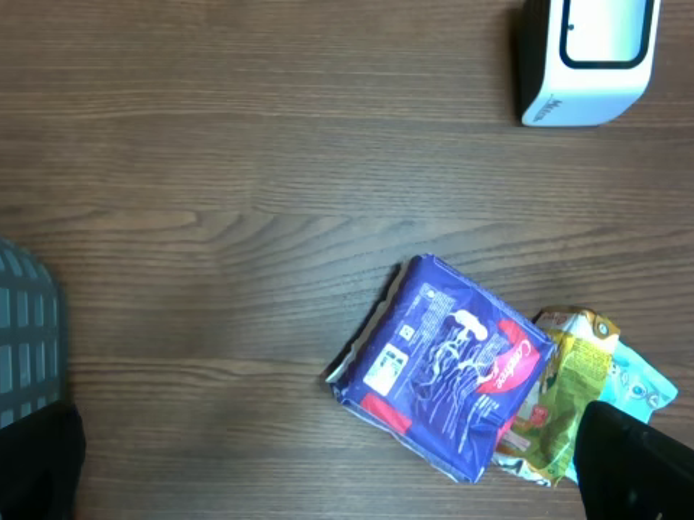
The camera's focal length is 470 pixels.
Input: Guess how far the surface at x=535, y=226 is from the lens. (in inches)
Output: About 16.9 in
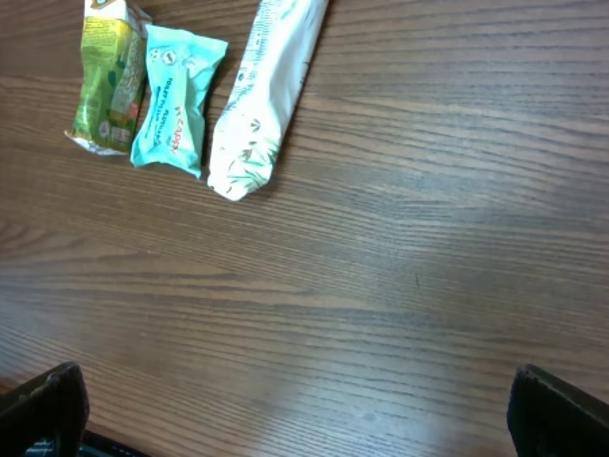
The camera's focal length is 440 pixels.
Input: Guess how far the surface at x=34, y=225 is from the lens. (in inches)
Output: About 18.7 in
